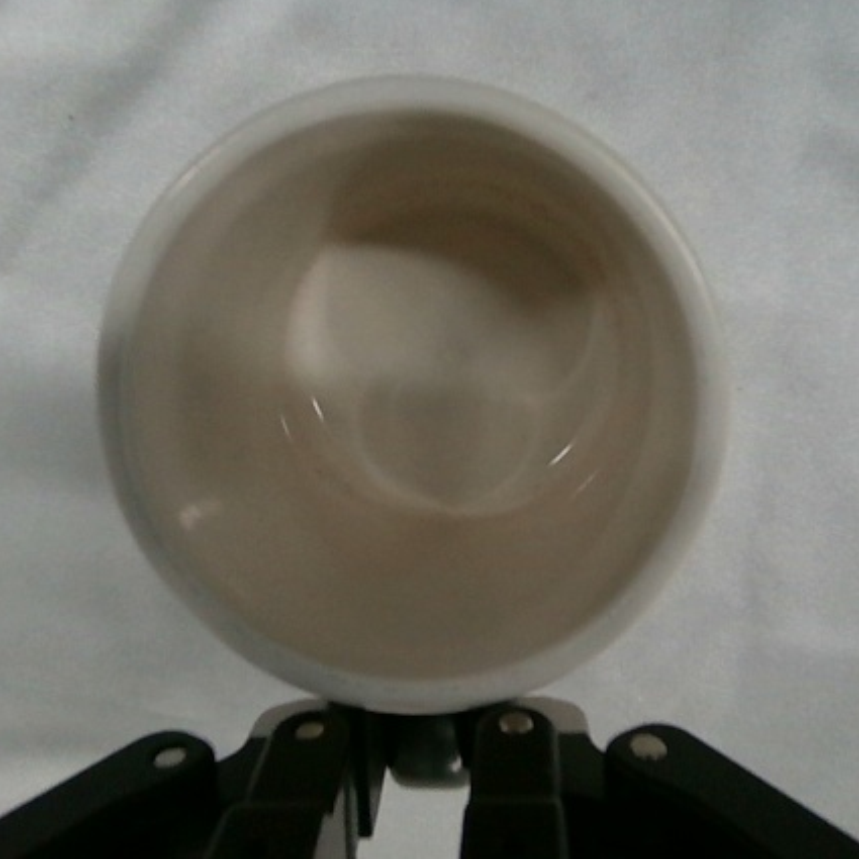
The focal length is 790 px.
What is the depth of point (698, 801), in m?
0.097
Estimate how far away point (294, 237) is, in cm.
17.1
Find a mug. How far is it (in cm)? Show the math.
Position in the image: (411, 387)
Edge pixels: (189, 172), (632, 615)
Size in pixels = sqrt((632 - 189)^2 + (615 - 172)^2) = 626 px
Physical size ≈ 16.5 cm
Distance from the camera = focal length * physical size / size in pixels = 790 * 16.5 / 626 = 20.8 cm
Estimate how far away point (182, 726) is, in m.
0.240
